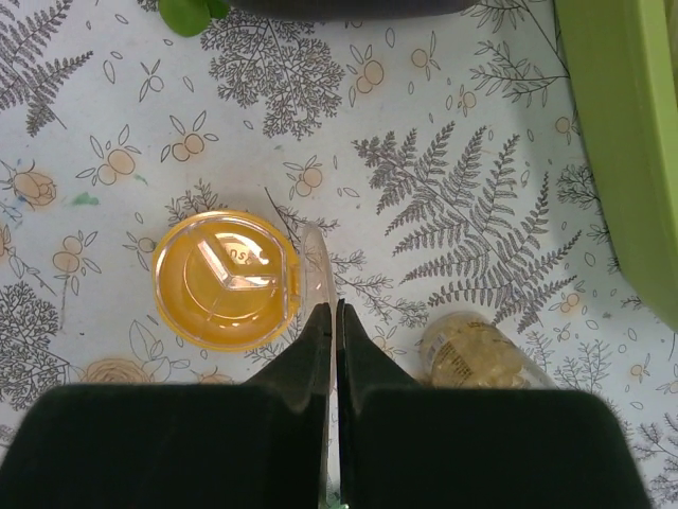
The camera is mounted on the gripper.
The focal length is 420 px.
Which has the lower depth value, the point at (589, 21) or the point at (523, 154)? The point at (589, 21)
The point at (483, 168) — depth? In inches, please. About 8.9 inches
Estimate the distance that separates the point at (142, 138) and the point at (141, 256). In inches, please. About 2.4 inches
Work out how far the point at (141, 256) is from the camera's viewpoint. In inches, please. About 8.6 inches
